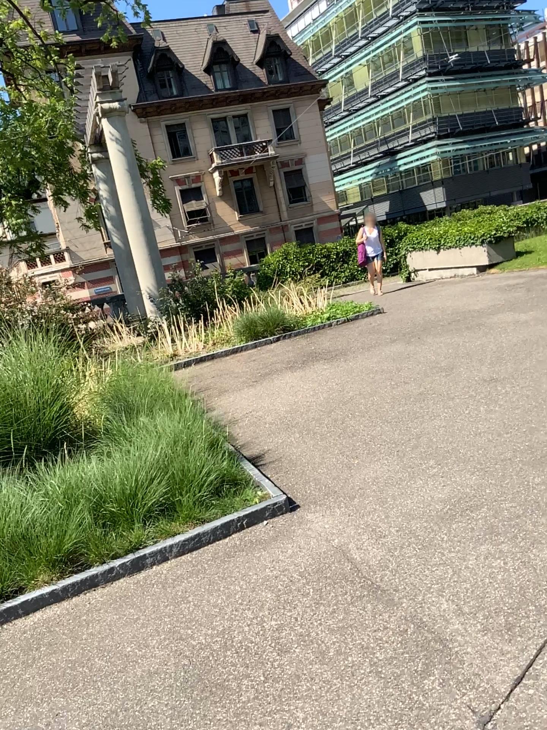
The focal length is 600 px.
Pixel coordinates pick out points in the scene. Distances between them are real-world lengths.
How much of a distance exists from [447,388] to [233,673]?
10.5ft

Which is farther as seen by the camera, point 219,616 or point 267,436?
point 267,436

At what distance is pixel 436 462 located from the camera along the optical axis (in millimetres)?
3488

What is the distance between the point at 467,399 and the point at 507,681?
2809 mm

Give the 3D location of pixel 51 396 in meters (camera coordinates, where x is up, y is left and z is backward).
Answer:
(-0.30, 1.69, -4.61)

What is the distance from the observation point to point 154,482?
134 inches

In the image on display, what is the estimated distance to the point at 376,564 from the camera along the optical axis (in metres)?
2.59

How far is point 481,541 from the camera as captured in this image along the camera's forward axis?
2549 mm

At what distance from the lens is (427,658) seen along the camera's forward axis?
197cm

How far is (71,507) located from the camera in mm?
3230

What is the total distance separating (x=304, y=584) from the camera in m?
2.57

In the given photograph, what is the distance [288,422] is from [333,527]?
1753 mm

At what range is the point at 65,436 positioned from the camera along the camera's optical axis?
435cm

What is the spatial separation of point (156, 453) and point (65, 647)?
1152 mm

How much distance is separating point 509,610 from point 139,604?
1.58 metres

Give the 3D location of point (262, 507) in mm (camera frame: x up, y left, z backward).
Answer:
(-826, 55, -3305)

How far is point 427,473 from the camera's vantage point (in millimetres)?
3367

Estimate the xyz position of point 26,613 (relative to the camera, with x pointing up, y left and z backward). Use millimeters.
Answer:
(-1216, 1172, -2863)

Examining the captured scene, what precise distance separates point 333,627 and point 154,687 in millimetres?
682
